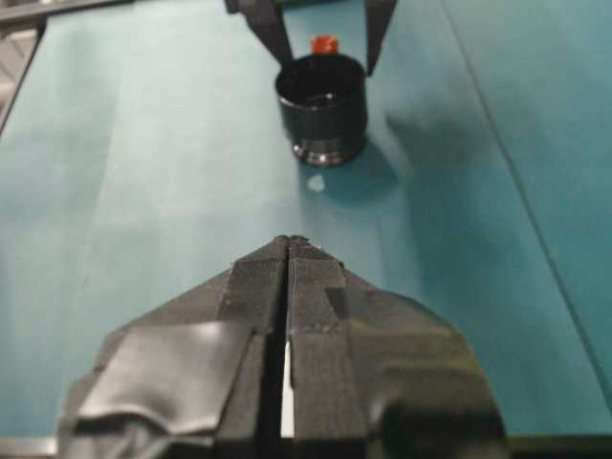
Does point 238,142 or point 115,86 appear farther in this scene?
point 115,86

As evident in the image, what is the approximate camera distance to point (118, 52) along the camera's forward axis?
2.251ft

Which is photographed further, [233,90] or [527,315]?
[233,90]

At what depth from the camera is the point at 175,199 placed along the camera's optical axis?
0.503 meters

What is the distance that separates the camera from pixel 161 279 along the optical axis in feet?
1.466

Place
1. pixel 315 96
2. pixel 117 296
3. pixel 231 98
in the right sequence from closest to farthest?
pixel 117 296
pixel 315 96
pixel 231 98

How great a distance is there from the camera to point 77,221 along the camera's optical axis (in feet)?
1.651

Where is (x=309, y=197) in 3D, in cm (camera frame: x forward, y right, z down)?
(48.3, -0.7, -4.8)

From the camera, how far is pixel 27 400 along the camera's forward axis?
0.395 meters

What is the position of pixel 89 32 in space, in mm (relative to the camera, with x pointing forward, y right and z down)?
(727, -281, -276)

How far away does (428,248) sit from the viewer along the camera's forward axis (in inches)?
16.98

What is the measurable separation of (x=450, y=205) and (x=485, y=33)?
0.251 metres

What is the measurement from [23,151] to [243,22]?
0.933ft

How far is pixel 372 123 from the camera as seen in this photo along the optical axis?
53.4cm

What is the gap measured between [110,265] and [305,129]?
0.186 metres

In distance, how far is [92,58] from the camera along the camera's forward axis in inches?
26.92

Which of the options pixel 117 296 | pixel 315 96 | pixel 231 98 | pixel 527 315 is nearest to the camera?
pixel 527 315

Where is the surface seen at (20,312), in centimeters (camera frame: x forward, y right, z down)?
(44.6, -22.4, 4.1)

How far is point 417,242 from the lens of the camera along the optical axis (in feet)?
1.431

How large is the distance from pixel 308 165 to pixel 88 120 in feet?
0.821

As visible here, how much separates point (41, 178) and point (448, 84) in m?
0.388

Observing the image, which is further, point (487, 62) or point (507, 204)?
point (487, 62)

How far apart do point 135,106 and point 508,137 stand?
0.365 meters
